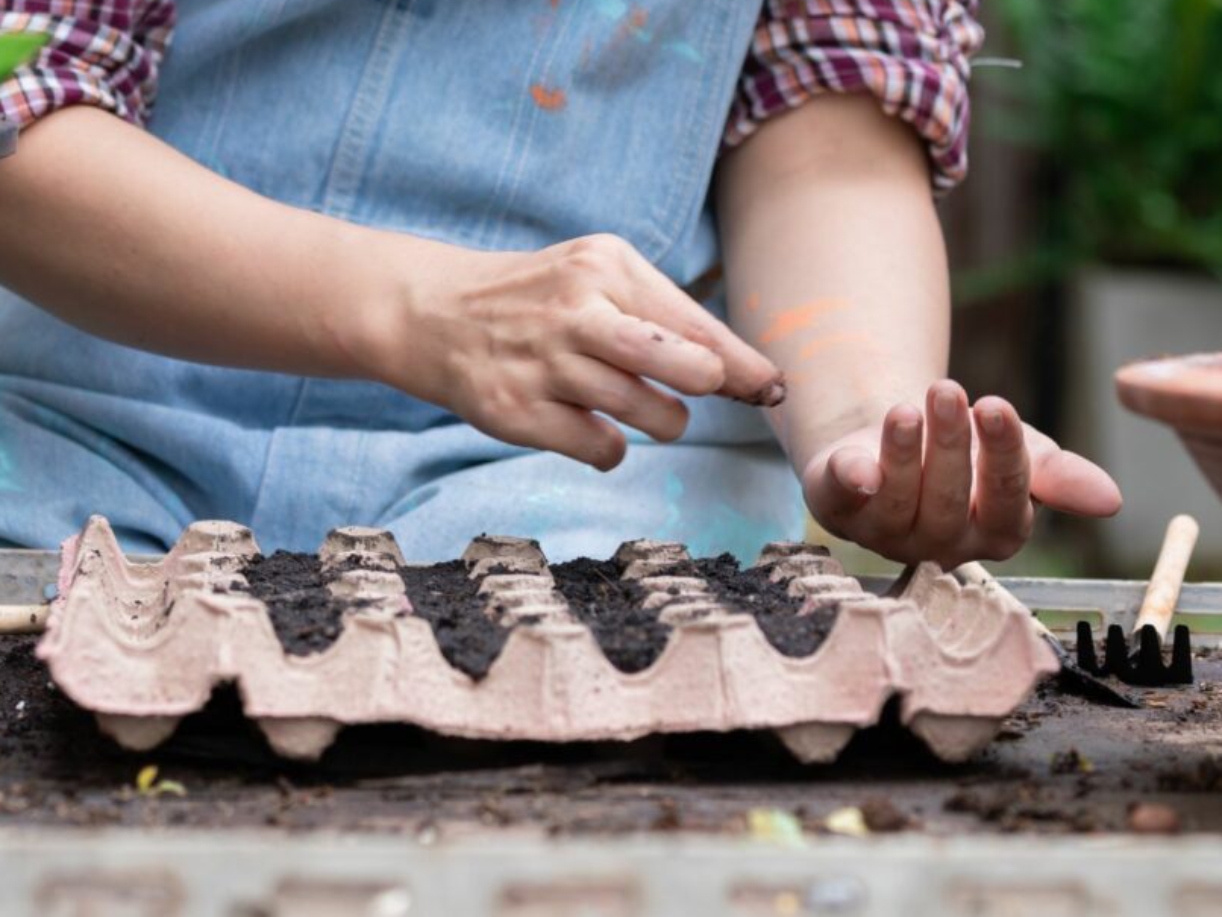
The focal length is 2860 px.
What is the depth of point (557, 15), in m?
1.316
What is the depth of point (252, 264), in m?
1.183
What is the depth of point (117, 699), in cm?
88.3
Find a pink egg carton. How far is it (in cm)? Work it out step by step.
Location: (542, 657)
Edge pixels: (52, 634), (1054, 664)
Apparent size = sqrt((1054 - 52)^2 + (664 - 634)^2) = 1002 px
Real size: about 31.1 cm
Depth = focal length * real size / apparent size = 2860 * 31.1 / 1002 = 88.8 cm
